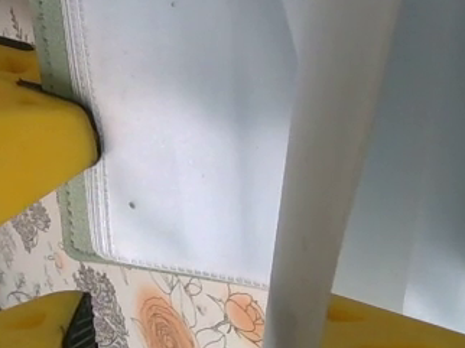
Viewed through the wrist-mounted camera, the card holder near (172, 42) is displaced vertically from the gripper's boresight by 3.1 centimeters up.
